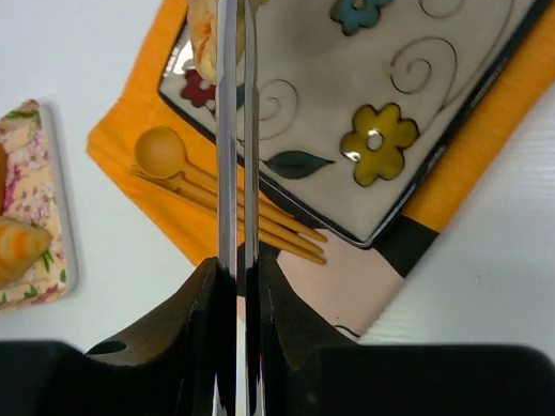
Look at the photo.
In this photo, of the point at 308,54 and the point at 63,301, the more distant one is the point at 63,301.
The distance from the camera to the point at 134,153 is thirty-four centimetres.
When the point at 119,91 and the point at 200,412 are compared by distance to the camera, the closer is the point at 200,412.
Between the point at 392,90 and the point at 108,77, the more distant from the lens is the point at 108,77.
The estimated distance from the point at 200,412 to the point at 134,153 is twenty-nine centimetres.
